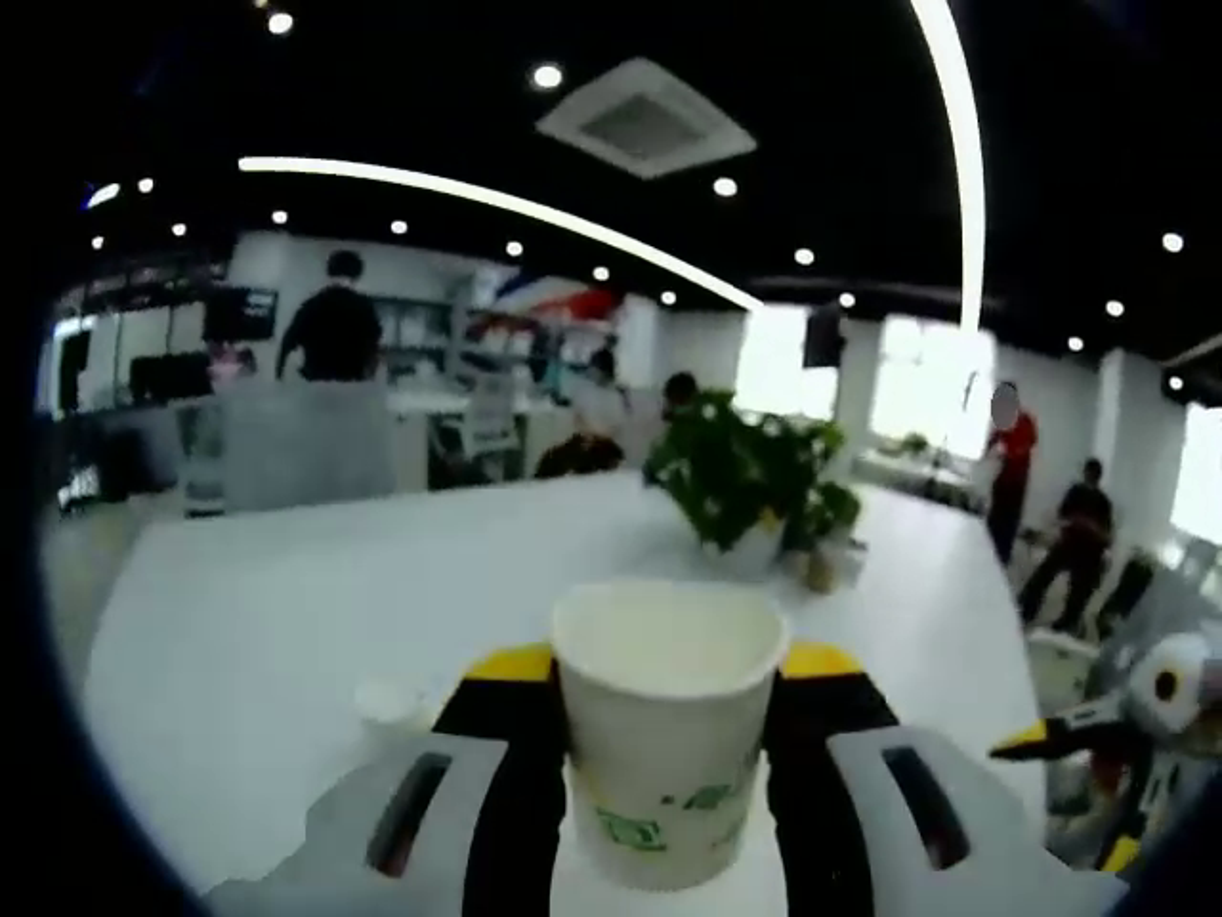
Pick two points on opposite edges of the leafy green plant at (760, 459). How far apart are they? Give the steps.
True size ≈ 22.5 cm
Edges: (736, 541), (774, 415)
Size in pixels = √((774 - 736)² + (541 - 415)²) = 132 px
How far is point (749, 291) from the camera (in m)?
5.58
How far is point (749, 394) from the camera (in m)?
6.05
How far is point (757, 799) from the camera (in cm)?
24.8
